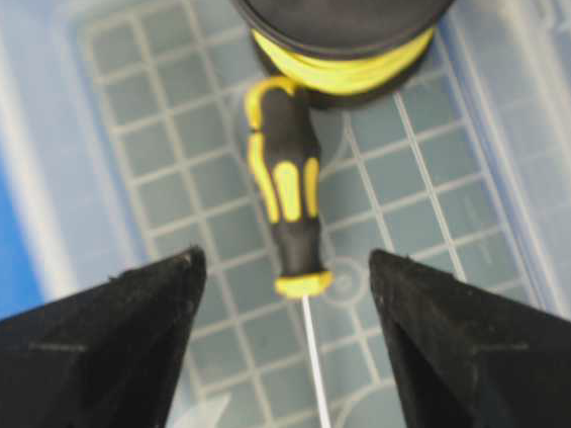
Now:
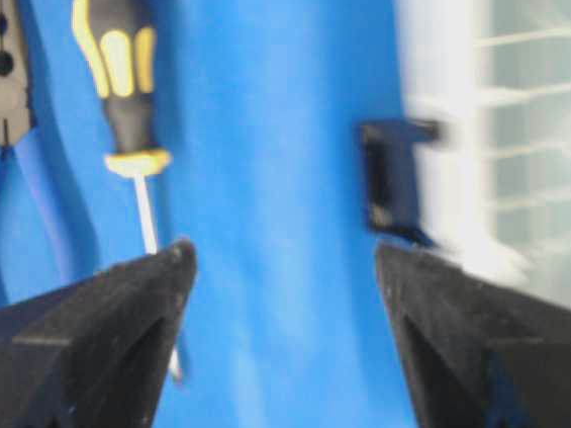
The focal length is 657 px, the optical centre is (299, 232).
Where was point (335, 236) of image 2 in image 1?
hidden
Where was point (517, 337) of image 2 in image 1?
on the gripper
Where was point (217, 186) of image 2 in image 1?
hidden
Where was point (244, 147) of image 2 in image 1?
hidden
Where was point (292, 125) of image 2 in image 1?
hidden
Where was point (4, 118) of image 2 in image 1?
out of view
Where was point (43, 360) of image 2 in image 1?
on the gripper
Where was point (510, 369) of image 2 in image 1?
on the gripper
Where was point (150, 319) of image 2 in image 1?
on the gripper
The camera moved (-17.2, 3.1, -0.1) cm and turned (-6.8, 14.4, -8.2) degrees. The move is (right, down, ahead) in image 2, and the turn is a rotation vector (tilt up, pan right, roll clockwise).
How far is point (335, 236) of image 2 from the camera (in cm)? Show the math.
In image 1: hidden, so can't triangulate
Estimated depth ≈ 28.2 cm
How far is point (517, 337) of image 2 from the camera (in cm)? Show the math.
In image 1: it moves with the camera, so can't triangulate
Estimated depth ≈ 9.2 cm
